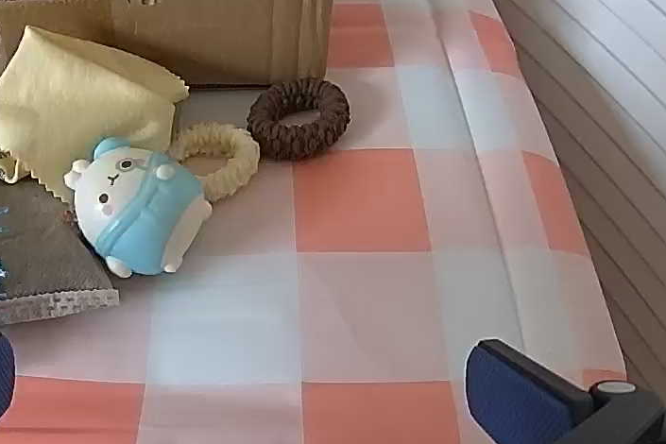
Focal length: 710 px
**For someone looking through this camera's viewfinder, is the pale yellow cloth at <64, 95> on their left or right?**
Left

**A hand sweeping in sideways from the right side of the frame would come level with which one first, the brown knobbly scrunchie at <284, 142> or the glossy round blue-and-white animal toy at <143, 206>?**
The brown knobbly scrunchie

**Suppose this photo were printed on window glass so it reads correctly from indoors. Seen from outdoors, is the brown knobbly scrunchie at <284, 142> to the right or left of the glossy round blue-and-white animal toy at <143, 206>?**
Left

